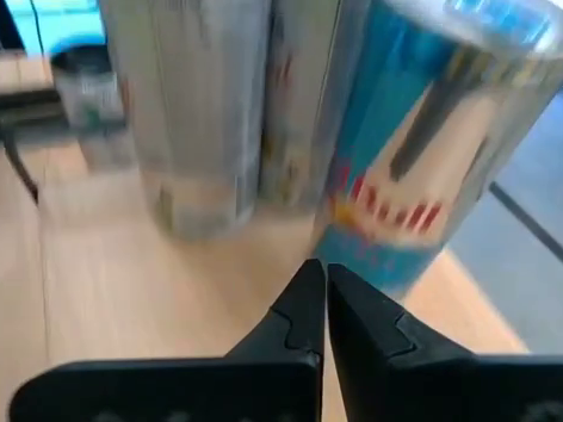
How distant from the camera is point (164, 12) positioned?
109mm

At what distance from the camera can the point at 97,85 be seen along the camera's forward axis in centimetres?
27.0

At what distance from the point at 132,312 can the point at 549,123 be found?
2572mm

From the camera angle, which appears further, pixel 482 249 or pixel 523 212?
pixel 523 212

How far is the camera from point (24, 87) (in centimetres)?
48.2

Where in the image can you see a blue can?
(451, 146)

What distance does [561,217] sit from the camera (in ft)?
5.36

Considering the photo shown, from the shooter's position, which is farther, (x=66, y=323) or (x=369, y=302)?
(x=66, y=323)

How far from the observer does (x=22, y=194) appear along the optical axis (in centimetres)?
39.1

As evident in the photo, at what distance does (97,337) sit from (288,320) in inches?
4.98

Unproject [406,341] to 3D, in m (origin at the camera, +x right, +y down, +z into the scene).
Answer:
(0.020, 0.021, 0.062)

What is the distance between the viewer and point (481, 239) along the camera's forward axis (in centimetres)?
151.2

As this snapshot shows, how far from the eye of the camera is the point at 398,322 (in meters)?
0.07

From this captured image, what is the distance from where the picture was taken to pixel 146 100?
13.4cm

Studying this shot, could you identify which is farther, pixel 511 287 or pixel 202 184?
pixel 511 287

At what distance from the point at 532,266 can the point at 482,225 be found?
0.24 metres

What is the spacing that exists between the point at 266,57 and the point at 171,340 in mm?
121

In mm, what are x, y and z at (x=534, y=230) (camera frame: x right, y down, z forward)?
(1065, 83, 1570)
